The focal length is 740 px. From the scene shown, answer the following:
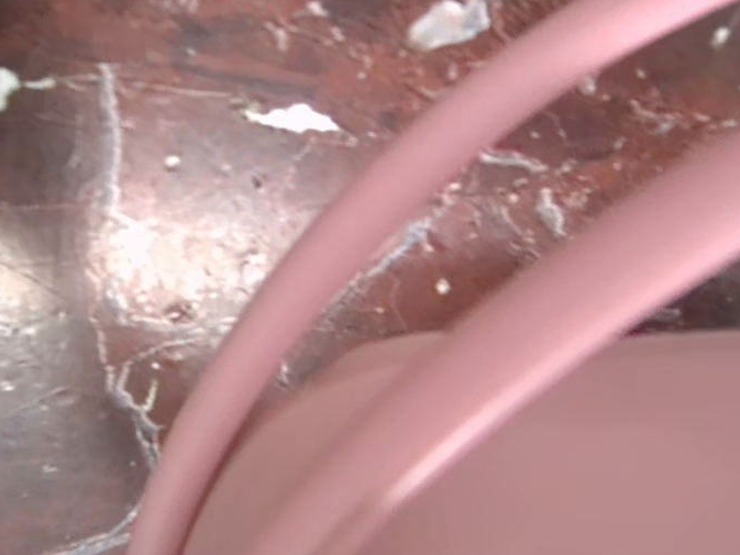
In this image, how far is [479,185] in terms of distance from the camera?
0.474 feet

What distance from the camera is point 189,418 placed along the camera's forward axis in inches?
2.89

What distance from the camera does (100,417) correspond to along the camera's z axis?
0.437 ft

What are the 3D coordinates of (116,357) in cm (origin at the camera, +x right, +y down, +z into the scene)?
(-4.6, 1.4, 12.8)

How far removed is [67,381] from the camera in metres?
0.126

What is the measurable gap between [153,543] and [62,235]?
2.19 inches

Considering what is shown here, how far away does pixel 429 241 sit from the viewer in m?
0.146

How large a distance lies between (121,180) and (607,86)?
0.280 feet

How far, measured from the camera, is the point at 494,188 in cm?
14.6

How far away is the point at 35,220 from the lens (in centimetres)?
10.9

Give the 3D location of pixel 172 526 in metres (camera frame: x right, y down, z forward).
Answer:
(-0.021, 0.024, 0.075)

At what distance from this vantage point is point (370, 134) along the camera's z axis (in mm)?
129

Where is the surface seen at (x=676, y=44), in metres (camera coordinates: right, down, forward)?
(0.049, -0.037, 0.147)

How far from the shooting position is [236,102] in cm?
11.5
